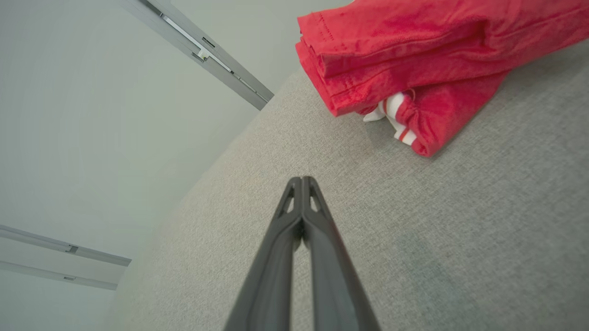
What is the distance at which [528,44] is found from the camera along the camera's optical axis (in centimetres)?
10.2

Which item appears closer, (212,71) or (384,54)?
(384,54)

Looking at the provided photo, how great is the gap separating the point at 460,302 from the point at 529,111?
109 millimetres

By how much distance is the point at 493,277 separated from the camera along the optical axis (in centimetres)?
10.4

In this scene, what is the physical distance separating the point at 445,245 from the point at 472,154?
0.181 feet

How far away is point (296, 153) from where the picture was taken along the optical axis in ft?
0.79

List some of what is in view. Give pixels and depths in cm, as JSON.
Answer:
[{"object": "garment", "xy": [428, 59], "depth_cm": 12.8}]

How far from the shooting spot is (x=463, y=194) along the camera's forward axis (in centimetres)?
12.6

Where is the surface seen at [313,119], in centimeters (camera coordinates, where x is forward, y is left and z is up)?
(25.0, -2.2, 4.8)

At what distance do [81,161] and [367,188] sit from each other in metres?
0.90

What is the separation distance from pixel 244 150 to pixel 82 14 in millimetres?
543

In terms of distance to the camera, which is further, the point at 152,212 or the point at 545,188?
the point at 152,212

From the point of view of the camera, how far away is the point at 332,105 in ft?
0.50

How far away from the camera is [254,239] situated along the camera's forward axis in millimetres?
225

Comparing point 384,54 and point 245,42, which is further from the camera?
point 245,42

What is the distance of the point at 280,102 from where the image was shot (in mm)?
337

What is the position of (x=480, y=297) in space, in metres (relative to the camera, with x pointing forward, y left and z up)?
(0.105, -0.090, -0.064)

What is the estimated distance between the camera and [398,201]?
148 mm
